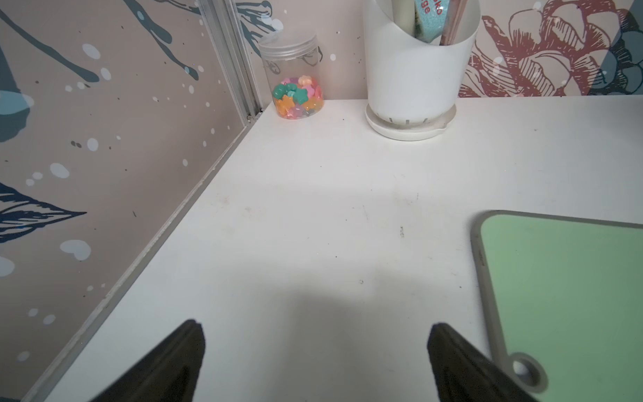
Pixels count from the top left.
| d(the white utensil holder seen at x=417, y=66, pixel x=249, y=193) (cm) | 23.3 |
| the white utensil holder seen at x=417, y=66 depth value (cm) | 24.9 |
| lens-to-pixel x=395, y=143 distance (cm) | 31.0 |
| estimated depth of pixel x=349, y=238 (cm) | 22.2 |
